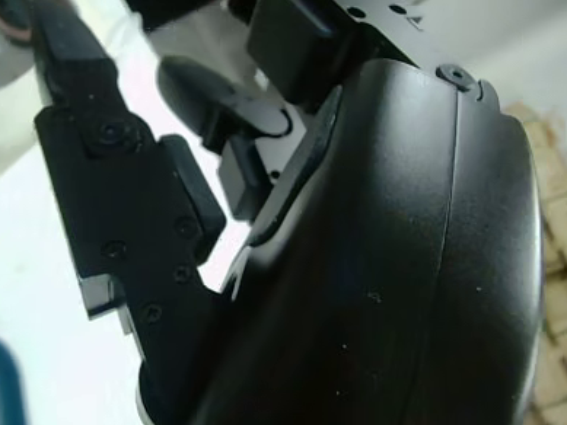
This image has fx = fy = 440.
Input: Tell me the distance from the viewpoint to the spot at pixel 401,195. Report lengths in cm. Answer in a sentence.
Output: In this image, the depth of the spot at pixel 401,195 is roughly 6.7 centimeters.
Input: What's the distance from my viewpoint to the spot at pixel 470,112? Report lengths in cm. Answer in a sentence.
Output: The distance between the lens and the spot at pixel 470,112 is 7.9 centimeters.
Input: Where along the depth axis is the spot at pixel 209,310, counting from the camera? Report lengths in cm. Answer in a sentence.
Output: By my estimate, the spot at pixel 209,310 is 7.1 centimeters from the camera.
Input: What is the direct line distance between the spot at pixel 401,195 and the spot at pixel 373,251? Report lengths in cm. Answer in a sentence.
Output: A string stretched from the spot at pixel 401,195 to the spot at pixel 373,251 would measure 1.0 centimeters.
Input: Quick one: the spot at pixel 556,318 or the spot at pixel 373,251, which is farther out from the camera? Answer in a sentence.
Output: Between the spot at pixel 373,251 and the spot at pixel 556,318, the object deeper in the scene is the spot at pixel 556,318.
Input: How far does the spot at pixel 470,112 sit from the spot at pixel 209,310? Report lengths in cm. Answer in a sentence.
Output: A straight line from the spot at pixel 209,310 to the spot at pixel 470,112 would be 5.6 centimeters long.
